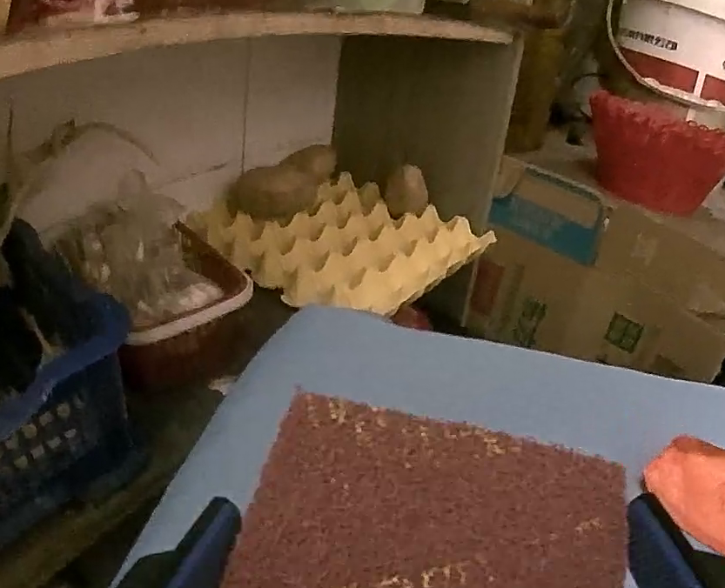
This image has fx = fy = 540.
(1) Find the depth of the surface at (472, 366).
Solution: 35.9 cm
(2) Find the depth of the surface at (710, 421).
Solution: 31.5 cm
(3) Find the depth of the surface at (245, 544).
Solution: 10.2 cm
